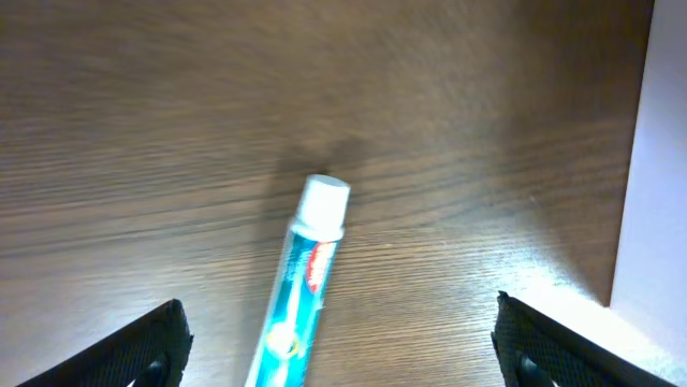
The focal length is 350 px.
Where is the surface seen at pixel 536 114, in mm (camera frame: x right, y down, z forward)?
(86, -36, 156)

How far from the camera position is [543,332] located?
2.88 inches

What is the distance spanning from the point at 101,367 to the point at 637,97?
213mm

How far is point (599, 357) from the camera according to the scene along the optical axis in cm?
6.2

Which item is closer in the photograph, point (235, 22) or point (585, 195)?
point (235, 22)

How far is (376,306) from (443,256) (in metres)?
0.043

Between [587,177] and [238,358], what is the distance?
0.641 feet

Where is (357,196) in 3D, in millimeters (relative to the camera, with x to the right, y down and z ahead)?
(6, 1, 162)

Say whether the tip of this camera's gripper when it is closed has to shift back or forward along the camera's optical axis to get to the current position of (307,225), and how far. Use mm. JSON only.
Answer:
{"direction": "forward", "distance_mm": 53}

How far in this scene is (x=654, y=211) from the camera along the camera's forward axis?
6.09 inches

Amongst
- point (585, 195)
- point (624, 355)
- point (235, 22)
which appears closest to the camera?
point (235, 22)

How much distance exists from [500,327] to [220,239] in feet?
0.407

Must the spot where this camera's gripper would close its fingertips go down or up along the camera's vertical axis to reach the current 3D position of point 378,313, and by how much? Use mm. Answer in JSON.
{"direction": "down", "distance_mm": 27}

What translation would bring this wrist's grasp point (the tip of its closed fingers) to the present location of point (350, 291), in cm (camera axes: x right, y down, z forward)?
(0.4, 1.5, 7.9)

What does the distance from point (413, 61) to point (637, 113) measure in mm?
106

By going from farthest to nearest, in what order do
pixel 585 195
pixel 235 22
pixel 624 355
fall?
pixel 624 355, pixel 585 195, pixel 235 22

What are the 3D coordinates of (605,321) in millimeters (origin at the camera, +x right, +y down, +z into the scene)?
(140, 68, 185)

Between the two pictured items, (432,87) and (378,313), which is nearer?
(432,87)

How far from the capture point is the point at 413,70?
0.149 m

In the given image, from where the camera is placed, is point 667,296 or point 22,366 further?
point 22,366

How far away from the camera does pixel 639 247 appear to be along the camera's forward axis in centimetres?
16.3

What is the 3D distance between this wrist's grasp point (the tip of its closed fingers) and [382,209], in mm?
76

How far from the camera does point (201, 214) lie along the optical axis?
0.161 metres

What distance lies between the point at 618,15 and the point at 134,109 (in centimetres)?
21.0

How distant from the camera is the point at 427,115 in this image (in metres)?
0.154

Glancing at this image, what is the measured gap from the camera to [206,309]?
6.82 inches

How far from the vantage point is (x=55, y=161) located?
0.500 ft
